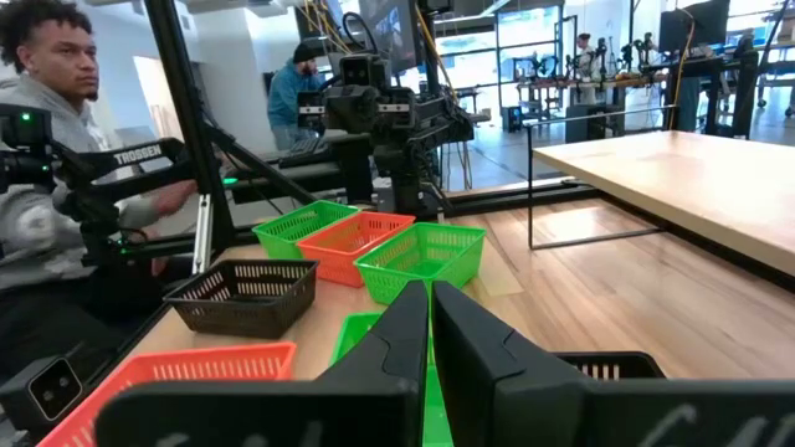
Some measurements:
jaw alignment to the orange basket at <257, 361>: left: 13 cm, then down: 17 cm
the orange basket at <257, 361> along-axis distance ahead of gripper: 18 cm
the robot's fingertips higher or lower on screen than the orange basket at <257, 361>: higher
